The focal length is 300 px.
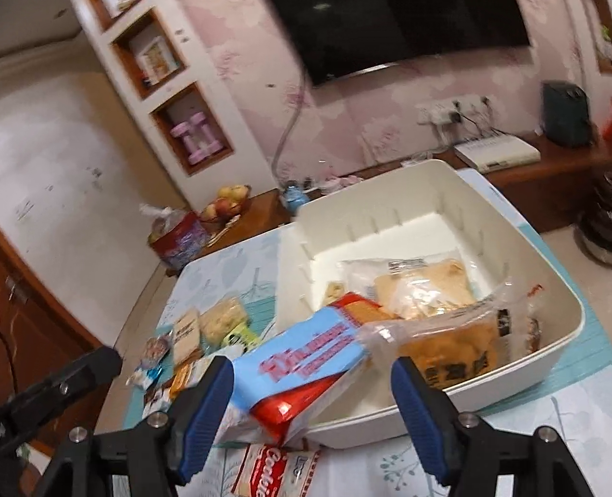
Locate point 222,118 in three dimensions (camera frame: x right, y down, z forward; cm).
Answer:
(-37.1, -58.9, 118.7)

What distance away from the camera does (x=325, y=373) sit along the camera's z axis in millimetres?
168

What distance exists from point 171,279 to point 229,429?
7.585ft

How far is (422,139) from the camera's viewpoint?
1263 mm

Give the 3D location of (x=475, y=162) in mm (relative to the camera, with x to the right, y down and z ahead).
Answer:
(665, -362, 993)

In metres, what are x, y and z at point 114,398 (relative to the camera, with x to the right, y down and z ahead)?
(-1.270, 0.928, 1.428)

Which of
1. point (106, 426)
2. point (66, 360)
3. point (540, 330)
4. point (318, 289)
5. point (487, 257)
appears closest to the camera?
point (540, 330)

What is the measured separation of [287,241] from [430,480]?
0.320 metres

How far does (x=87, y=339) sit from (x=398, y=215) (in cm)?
203.7

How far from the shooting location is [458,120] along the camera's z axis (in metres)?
1.141

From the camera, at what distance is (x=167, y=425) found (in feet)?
0.213

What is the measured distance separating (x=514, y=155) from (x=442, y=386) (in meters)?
1.157

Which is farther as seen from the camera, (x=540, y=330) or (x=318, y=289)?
(x=318, y=289)

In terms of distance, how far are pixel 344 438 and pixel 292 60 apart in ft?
4.392

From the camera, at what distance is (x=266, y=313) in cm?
41.3

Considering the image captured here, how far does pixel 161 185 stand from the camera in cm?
269.7

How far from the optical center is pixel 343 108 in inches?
48.14

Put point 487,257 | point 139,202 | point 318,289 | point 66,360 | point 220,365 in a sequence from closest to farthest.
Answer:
point 220,365 < point 487,257 < point 318,289 < point 66,360 < point 139,202

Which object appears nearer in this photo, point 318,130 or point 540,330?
point 540,330

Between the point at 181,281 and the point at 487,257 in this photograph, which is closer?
the point at 487,257

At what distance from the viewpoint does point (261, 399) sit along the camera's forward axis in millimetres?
146

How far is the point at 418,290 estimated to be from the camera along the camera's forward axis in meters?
0.264

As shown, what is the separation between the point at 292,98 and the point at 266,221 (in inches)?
23.41
